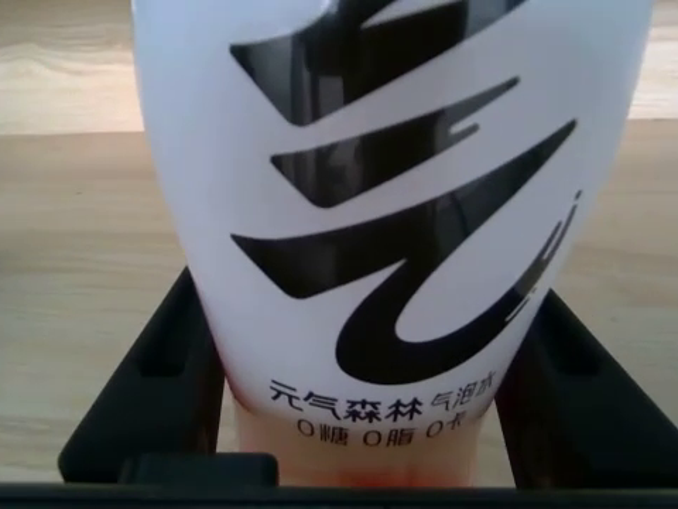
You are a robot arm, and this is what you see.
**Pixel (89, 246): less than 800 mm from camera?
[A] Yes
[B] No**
[A] Yes

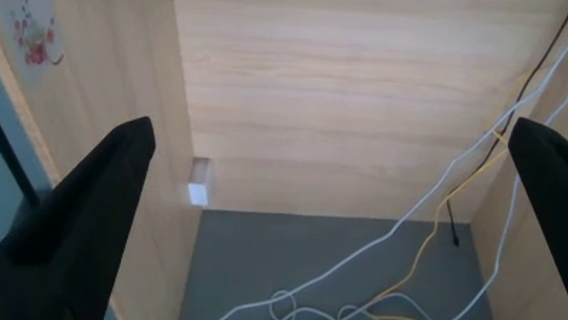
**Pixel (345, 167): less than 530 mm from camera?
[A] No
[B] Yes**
[A] No

